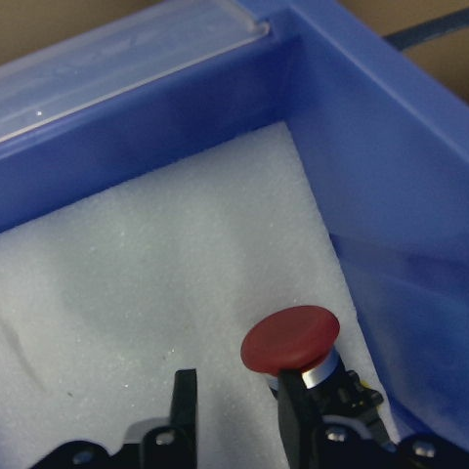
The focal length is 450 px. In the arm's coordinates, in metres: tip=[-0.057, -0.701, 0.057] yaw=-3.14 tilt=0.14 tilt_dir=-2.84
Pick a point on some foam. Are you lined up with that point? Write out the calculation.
Foam: pixel (48, 334)
Spot straight below the gripper: (222, 367)
Gap right in the picture ≈ -0.070 m
Gap up in the picture ≈ 0.018 m
Picture right, in the arm's axes = (cos(yaw), sin(yaw)) = (cos(-3.14), sin(-3.14)) = (-1.000, -0.002)
Picture up, in the arm's axes = (-sin(yaw), cos(yaw)) = (0.002, -1.000)
Move = gap right · picture right + gap up · picture up = -0.070 · (-1.000, -0.002) + 0.018 · (0.002, -1.000) = (0.070, -0.018) m
New position = tip + move = (-0.057, -0.701) + (0.070, -0.018) = (0.013, -0.719) m
Distance to move = √(0.070² + (-0.018)²) = 0.072 m
Lined up (within 0.02 m)? 0.072 ≥ 0.02, so no
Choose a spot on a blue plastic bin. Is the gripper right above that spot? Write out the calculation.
Blue plastic bin: pixel (408, 171)
Spot straight below the gripper: (222, 367)
Gap right in the picture ≈ 0.038 m
Gap up in the picture ≈ 0.076 m
Picture right, in the arm's axes = (cos(yaw), sin(yaw)) = (cos(-3.14), sin(-3.14)) = (-1.000, -0.002)
Picture up, in the arm's axes = (-sin(yaw), cos(yaw)) = (0.002, -1.000)
Move = gap right · picture right + gap up · picture up = 0.038 · (-1.000, -0.002) + 0.076 · (0.002, -1.000) = (-0.038, -0.076) m
New position = tip + move = (-0.057, -0.701) + (-0.038, -0.076) = (-0.095, -0.777) m
Distance to move = √((-0.038)² + (-0.076)²) = 0.085 m
Lined up (within 0.02 m)? 0.085 ≥ 0.02, so no
